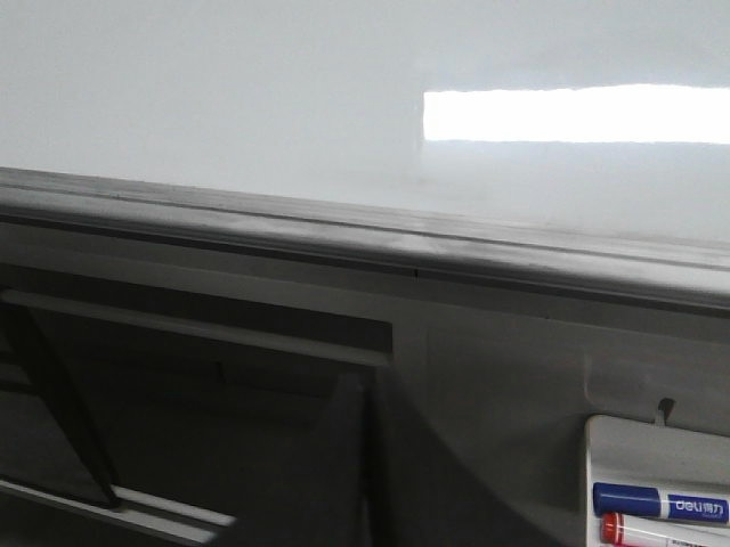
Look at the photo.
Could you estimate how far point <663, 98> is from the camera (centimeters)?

It's about 22.3 cm away.

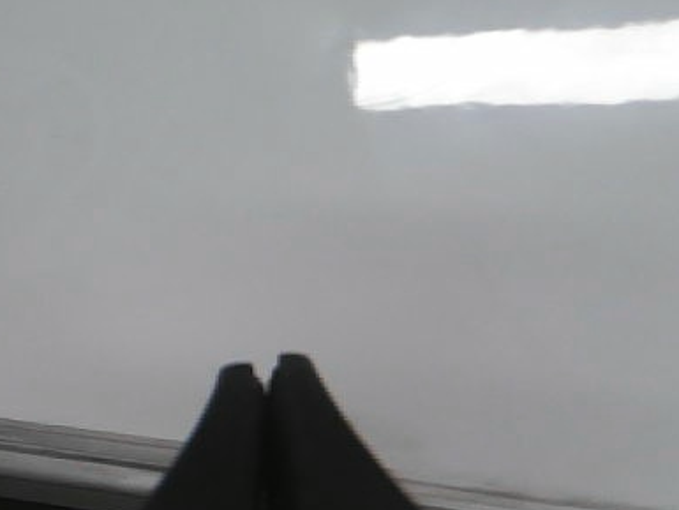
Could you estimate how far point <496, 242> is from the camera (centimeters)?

It's about 31.9 cm away.

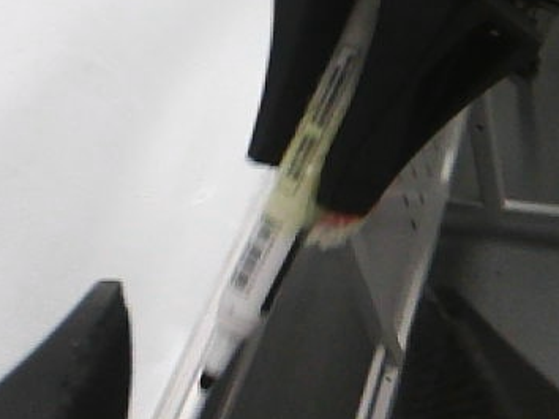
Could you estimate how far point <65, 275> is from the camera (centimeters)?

It's about 37.9 cm away.

